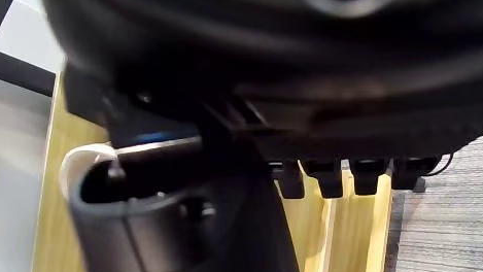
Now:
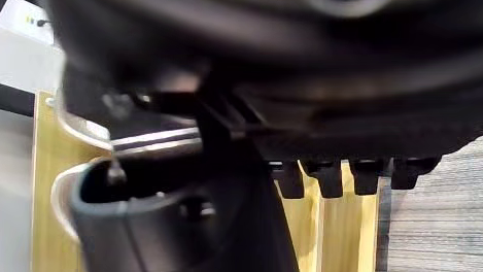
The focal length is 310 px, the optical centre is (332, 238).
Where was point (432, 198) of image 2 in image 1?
[445, 210]
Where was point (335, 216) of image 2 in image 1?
[345, 222]
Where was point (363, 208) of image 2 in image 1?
[374, 216]
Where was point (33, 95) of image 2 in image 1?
[53, 74]
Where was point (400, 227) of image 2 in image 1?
[410, 237]
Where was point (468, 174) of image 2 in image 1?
out of view
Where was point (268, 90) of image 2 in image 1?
on the gripper
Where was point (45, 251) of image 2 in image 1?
[51, 232]
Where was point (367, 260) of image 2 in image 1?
[374, 268]
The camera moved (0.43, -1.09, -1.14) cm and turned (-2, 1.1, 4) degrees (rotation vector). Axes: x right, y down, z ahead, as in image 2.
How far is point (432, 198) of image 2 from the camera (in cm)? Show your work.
In image 1: (445, 210)
Lens distortion: small
Corrected for the turn = (445, 210) rotated by (2, -1.1, -4) degrees = (436, 192)
Disparity in y = 192 - 198 = -6 px, too small to triangulate
Estimated depth ≈ 61.1 cm
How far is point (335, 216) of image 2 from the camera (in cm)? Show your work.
In image 1: (345, 222)
Lens distortion: small
Corrected for the turn = (345, 222) rotated by (2, -1.1, -4) degrees = (338, 210)
Disparity in y = 210 - 216 = -6 px, too small to triangulate
Estimated depth ≈ 54.6 cm
